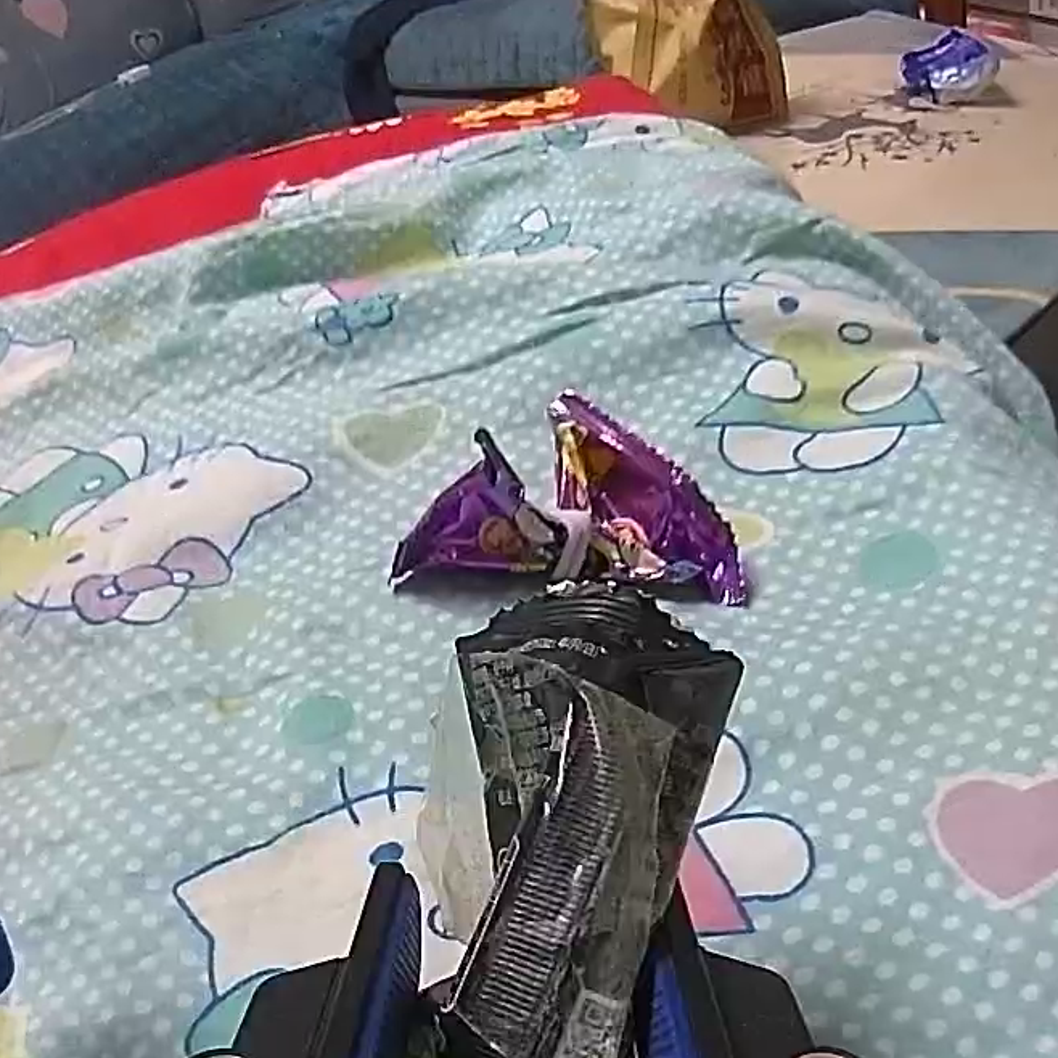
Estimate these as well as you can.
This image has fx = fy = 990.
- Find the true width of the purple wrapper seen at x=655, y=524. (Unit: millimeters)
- 29 mm
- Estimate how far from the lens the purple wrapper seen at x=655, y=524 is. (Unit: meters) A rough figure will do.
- 0.23 m
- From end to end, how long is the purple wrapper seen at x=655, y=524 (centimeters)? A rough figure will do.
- 6 cm
